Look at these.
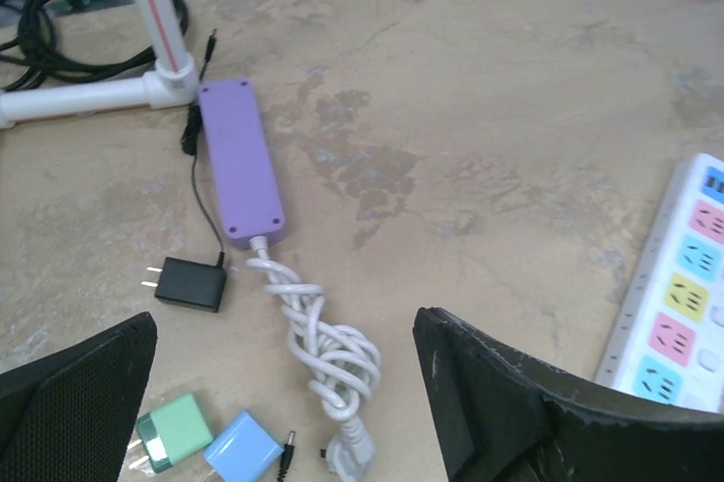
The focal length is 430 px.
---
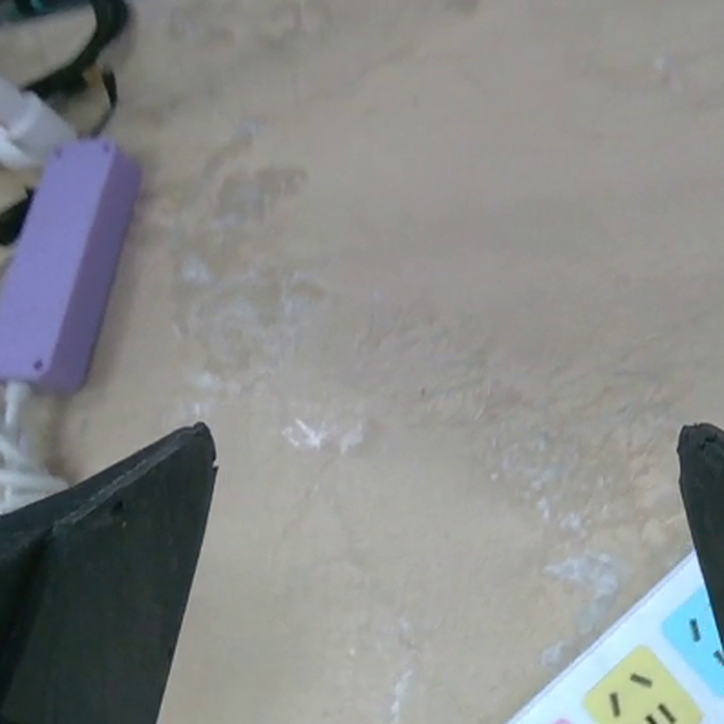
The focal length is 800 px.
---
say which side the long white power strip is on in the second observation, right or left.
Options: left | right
right
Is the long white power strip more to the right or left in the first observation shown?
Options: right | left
right
